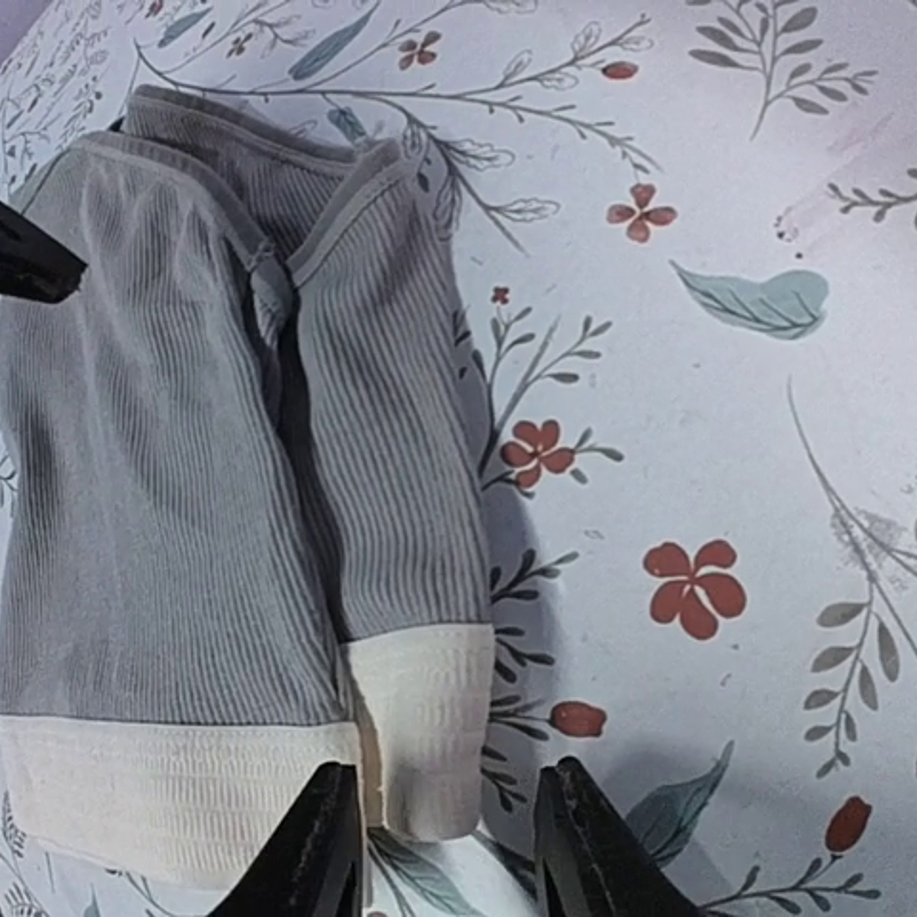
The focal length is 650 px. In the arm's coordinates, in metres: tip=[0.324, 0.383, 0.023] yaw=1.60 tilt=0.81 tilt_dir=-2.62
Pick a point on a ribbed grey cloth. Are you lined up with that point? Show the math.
Ribbed grey cloth: at (373, 430)
Going straight down, the gripper lands at: (465, 777)
Offset right in the image ≈ -0.017 m
Offset up in the image ≈ 0.062 m
Image right, in the arm's axes = (cos(yaw), sin(yaw)) = (cos(1.60), sin(1.60)) = (-0.029, 1.000)
Image up, in the arm's axes = (-sin(yaw), cos(yaw)) = (-1.000, -0.029)
Move = offset right * image right + offset up * image up = -0.017 * (-0.029, 1.000) + 0.062 * (-1.000, -0.029) = (-0.062, -0.019) m
New position = tip + move = (0.324, 0.383) + (-0.062, -0.019) = (0.262, 0.364) m
Length of the move = sqrt((-0.062)^2 + (-0.019)^2) = 0.065 m
Lined up (within 0.02 m)? 0.065 >= 0.02, so no
